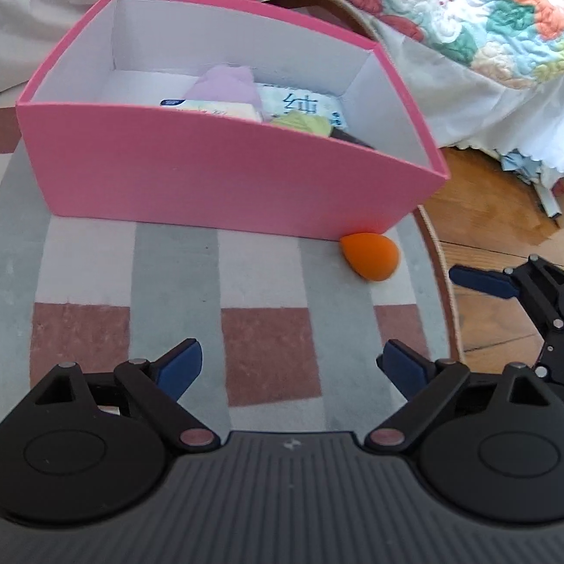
(1) Provide the 3D position vector of the orange sponge in the camera's frame, axes x right, y up, z forward, in inches.
Solution: (2.7, 0.3, 10.2)
